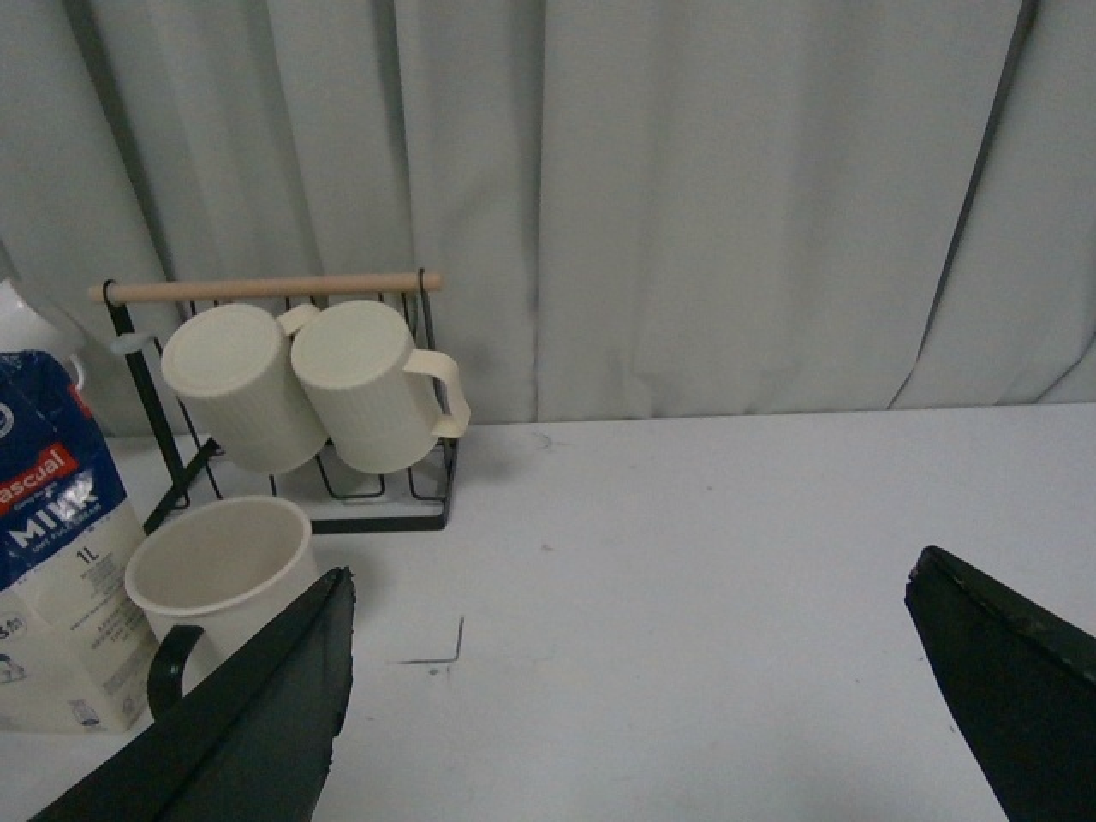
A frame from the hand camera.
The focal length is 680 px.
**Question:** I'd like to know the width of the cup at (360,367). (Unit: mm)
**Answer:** It's about 85 mm across.

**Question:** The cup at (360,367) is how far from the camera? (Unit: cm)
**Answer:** Its depth is about 41.6 cm.

